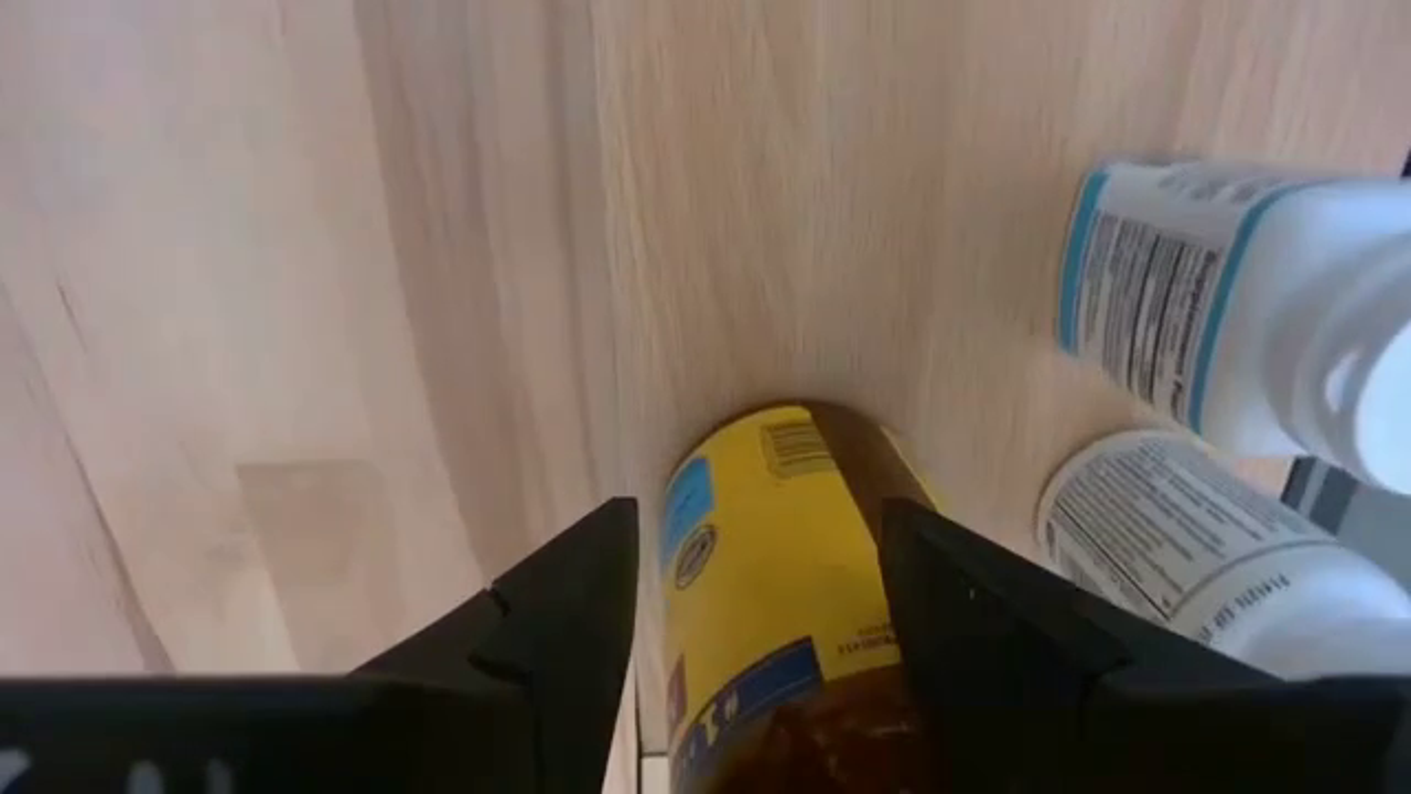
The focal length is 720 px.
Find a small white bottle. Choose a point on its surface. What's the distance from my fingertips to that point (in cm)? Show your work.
Where the fingertips would meet: at (768, 524), depth ≈ 10.9 cm
Small white bottle: at (1237, 298), depth ≈ 12.5 cm
Ahead = object depth - fingertip depth = 12.5 - 10.9 = 1.6 cm
Right of the fingertips ≈ 8.5 cm
Down from the fingertips ≈ -3.7 cm
Total distance = √(ahead² + right² + down²) = √(1.6² + 8.5² + (-3.7)²) = 9.4 cm
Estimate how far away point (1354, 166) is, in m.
0.171
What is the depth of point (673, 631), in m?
0.128
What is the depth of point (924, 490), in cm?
15.6
